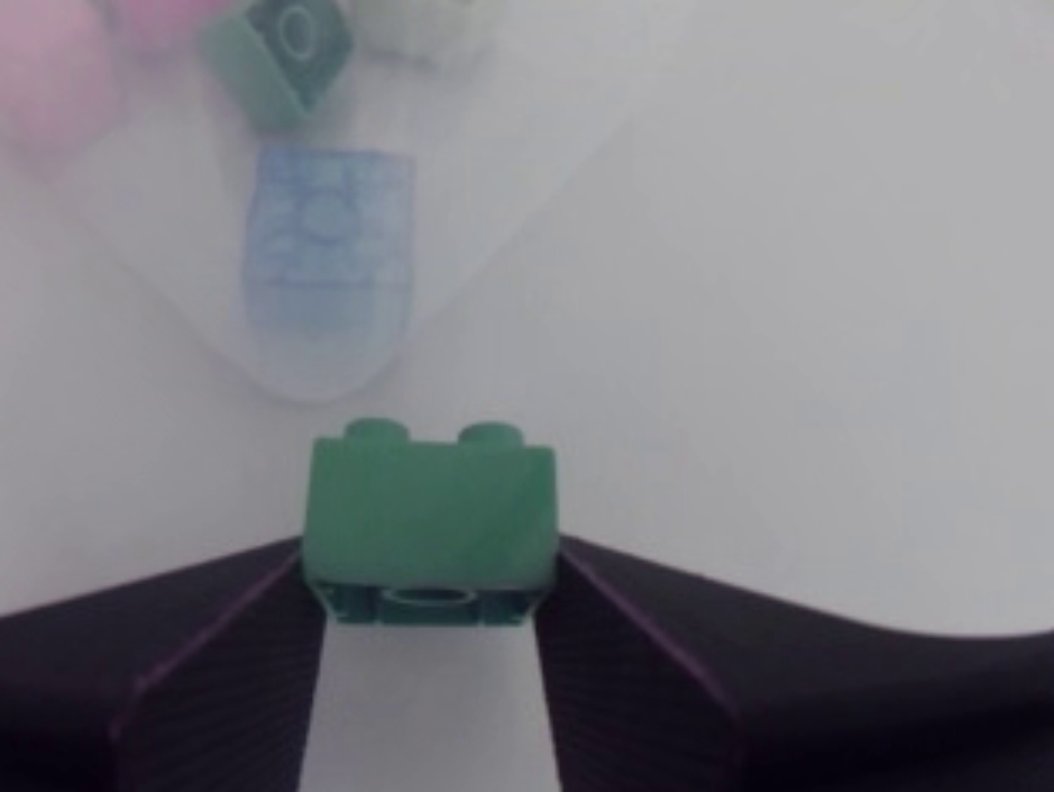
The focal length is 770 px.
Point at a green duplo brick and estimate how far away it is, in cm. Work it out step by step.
Pixel: (432, 507)
Endpoints: (308, 522), (557, 522)
Apparent size = 557 - 308 = 249 px
Actual size ~ 3.1 cm
Distance = focal length * actual size / apparent size = 770 * 3.1 / 249 = 9.6 cm
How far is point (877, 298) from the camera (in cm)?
17.9
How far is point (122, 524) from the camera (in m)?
0.129
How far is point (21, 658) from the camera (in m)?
0.047
